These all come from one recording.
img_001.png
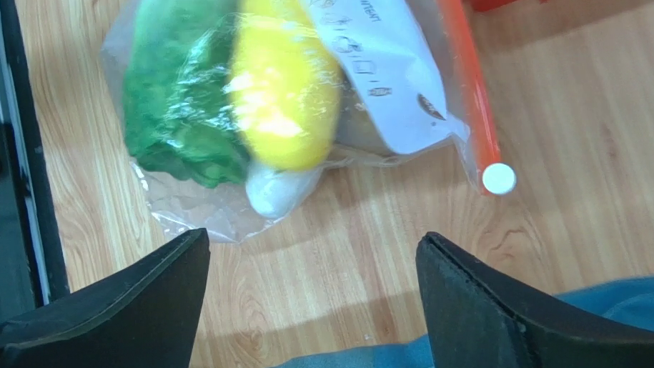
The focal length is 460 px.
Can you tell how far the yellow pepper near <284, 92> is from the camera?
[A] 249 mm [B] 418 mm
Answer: A
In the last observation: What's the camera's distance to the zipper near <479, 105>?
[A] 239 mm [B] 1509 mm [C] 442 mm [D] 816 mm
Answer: A
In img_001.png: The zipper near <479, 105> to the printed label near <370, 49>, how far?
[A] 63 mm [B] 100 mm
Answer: A
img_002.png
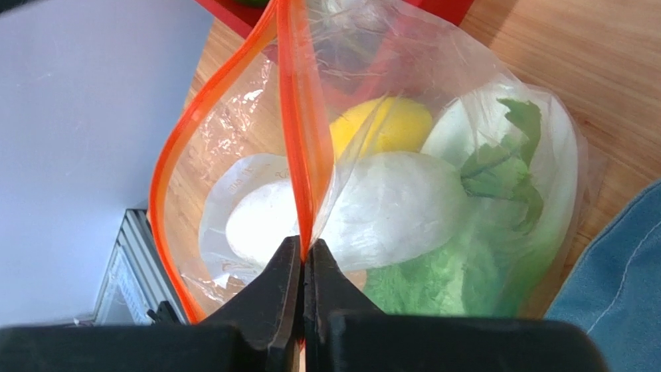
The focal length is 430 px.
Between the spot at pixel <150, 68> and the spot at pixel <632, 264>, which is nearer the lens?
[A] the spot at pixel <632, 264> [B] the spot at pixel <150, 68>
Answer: A
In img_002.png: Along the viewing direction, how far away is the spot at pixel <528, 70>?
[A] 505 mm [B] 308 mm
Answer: B
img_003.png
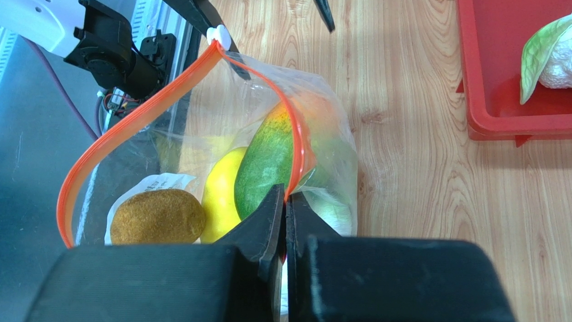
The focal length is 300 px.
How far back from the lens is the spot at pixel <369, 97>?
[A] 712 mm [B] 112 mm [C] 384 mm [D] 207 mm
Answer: C
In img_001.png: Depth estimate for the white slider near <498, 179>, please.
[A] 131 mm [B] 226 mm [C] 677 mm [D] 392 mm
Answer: B
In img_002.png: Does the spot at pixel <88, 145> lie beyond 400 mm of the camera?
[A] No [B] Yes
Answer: B
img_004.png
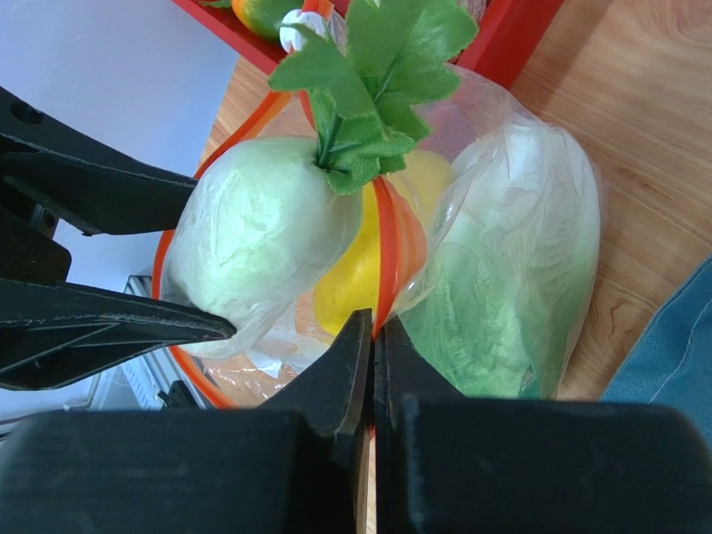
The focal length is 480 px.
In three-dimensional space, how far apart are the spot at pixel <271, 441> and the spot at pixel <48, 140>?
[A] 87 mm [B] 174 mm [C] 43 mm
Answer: B
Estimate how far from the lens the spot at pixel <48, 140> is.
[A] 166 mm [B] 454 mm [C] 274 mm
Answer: A
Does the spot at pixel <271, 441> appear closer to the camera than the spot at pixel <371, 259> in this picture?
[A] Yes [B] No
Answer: A
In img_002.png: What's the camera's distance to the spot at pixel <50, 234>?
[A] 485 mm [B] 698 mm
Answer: B
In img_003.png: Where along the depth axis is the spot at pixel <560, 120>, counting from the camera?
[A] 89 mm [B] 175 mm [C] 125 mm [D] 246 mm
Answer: D
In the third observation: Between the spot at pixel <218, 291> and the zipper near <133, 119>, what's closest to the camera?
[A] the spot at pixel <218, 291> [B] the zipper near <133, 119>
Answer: A
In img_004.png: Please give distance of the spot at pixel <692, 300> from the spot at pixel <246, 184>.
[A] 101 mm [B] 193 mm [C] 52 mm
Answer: B
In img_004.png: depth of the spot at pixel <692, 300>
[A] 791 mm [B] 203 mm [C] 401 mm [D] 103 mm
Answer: B
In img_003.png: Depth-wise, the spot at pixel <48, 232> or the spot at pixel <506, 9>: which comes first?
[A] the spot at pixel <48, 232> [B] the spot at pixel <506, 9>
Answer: B
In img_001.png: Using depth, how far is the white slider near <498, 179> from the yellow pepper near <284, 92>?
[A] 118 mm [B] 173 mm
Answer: A
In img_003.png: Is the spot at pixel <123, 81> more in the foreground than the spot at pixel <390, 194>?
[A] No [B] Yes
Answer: A
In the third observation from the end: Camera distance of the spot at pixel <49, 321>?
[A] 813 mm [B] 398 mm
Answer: A
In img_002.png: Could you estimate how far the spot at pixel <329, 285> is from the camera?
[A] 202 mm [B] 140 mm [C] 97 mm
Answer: C
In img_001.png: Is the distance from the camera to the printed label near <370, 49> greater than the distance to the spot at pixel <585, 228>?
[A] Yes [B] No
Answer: B
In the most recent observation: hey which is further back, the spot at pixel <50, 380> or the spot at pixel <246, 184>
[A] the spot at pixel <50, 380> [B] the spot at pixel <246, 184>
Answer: A
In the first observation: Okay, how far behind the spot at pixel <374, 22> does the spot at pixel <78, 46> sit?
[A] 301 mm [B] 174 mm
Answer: B
